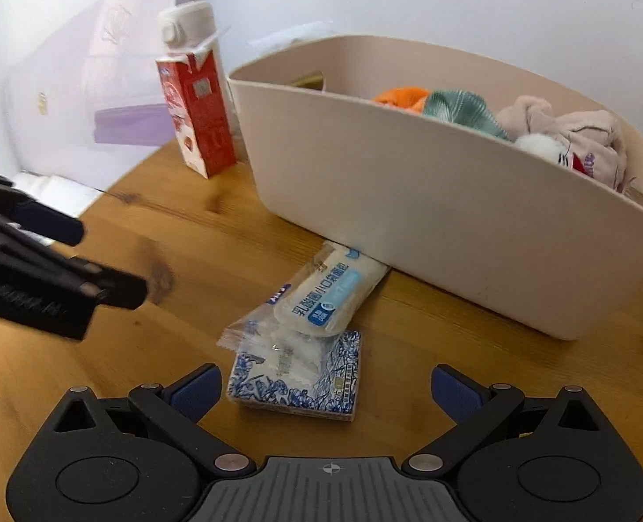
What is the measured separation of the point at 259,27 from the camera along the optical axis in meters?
0.440

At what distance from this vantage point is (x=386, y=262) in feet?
0.667

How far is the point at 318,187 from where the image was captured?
0.193 metres

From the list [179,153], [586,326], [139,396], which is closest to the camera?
[139,396]

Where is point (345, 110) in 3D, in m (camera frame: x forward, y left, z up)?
(0.141, -0.010, 0.071)

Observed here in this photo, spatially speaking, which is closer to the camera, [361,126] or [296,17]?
[361,126]

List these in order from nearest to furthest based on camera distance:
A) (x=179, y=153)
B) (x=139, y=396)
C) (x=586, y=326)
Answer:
(x=139, y=396) → (x=586, y=326) → (x=179, y=153)

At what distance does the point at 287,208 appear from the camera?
0.225m

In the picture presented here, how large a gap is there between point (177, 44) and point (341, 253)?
0.867 feet

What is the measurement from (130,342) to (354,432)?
0.505ft

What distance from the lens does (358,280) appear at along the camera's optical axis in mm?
187

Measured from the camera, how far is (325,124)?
154 millimetres

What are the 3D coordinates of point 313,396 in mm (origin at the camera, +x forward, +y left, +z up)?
(142, 4, -62)

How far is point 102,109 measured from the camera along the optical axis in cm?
62.3

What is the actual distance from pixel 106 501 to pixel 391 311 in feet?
0.561

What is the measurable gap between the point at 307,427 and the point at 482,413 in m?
0.100

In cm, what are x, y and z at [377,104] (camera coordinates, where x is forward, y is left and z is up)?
(12.9, -2.3, 6.8)

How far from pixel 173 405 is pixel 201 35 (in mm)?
312

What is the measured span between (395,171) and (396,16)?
0.375 meters

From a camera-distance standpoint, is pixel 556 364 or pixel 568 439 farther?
pixel 556 364

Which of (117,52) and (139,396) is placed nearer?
(139,396)

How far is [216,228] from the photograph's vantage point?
0.252 m

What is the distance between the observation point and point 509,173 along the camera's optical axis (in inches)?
4.50
